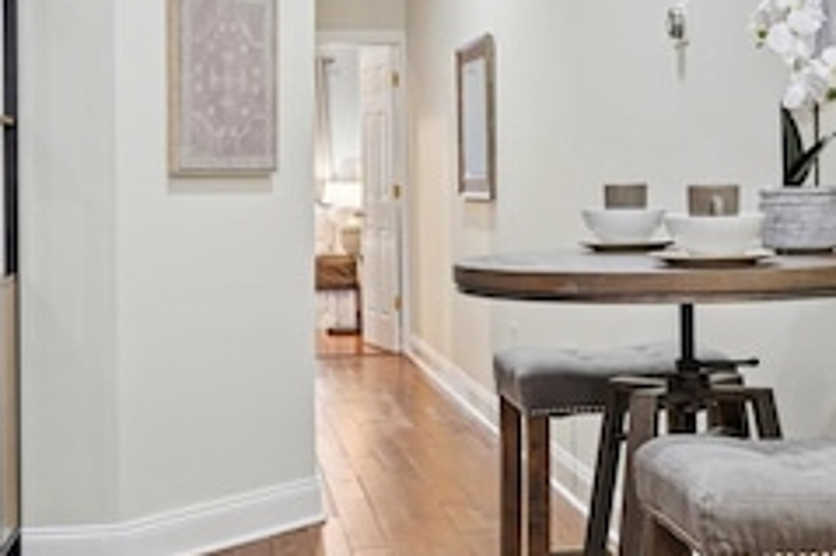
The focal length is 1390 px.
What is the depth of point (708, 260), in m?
2.135
